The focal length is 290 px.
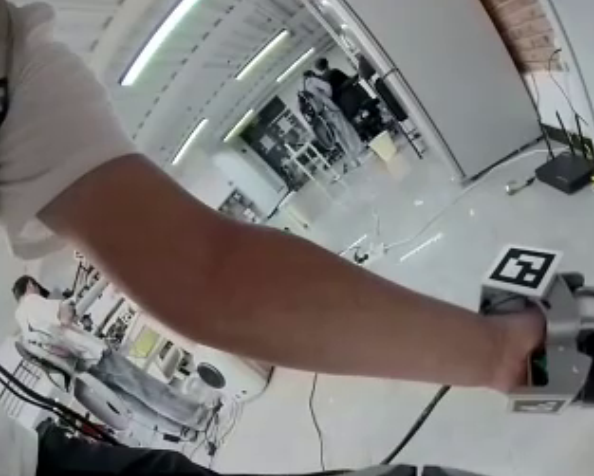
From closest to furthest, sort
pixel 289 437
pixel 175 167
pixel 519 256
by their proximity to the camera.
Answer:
pixel 519 256, pixel 289 437, pixel 175 167

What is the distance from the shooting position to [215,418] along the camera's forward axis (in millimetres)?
1794

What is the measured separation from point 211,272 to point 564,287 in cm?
28.1

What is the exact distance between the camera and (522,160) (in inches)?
46.12

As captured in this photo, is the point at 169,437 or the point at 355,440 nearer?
the point at 355,440

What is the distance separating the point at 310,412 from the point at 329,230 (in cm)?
178.6

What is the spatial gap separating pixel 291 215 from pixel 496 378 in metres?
3.57

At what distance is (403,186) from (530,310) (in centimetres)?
202.7

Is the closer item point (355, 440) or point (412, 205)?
point (355, 440)

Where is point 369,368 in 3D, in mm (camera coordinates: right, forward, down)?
(50, 199, 99)

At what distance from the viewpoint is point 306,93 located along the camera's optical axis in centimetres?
393.0

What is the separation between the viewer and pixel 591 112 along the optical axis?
0.637 ft

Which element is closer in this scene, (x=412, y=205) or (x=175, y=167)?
(x=412, y=205)

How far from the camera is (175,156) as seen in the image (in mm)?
5823

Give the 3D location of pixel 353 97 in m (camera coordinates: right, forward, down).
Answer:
(0.645, 3.921, -1.919)

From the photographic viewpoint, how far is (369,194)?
101.93 inches

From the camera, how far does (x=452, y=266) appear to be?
3.247 ft

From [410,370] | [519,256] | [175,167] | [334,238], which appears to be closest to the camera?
[410,370]

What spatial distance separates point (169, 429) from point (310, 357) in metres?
2.27

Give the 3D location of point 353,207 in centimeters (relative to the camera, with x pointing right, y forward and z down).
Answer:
(48.9, 261.8, -28.0)

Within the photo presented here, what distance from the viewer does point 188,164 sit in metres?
5.90

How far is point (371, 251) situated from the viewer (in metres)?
1.66

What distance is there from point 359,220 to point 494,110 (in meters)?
1.22
